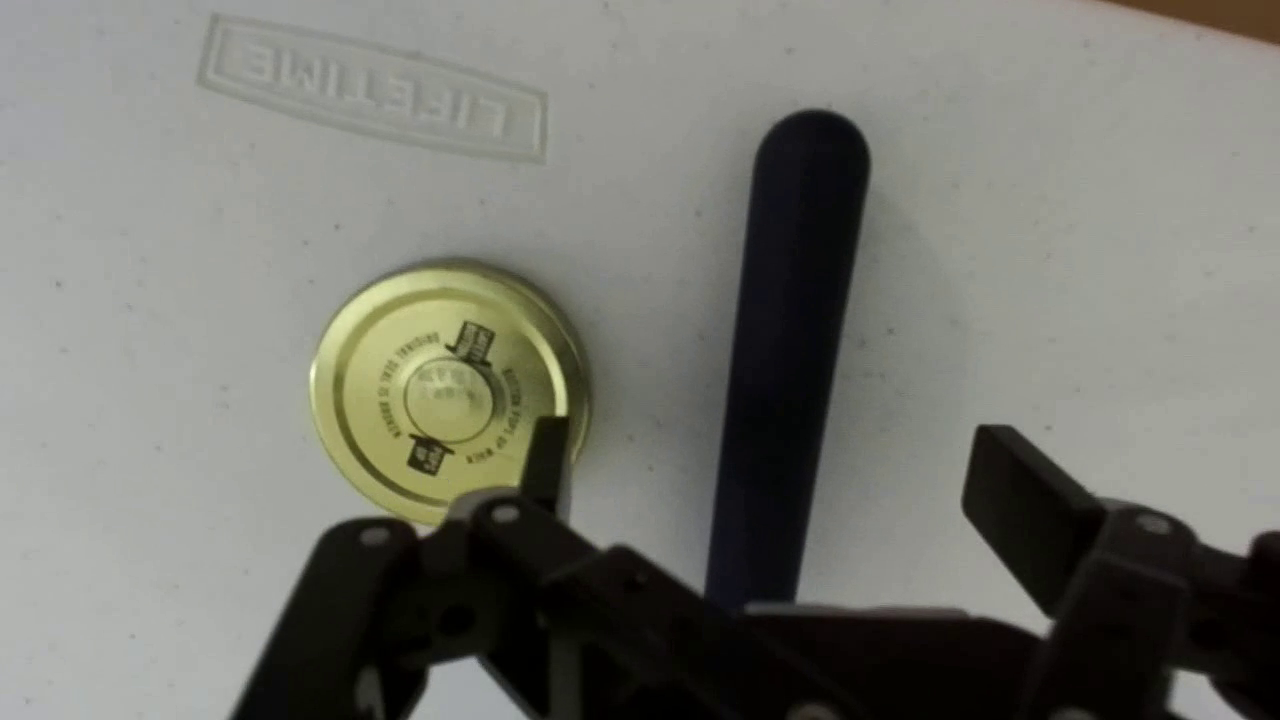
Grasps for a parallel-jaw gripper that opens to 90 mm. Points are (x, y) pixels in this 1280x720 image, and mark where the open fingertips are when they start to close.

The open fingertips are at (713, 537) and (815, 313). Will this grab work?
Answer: No

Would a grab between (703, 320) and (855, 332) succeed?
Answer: Yes

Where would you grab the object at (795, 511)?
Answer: [[679, 341], [868, 362]]

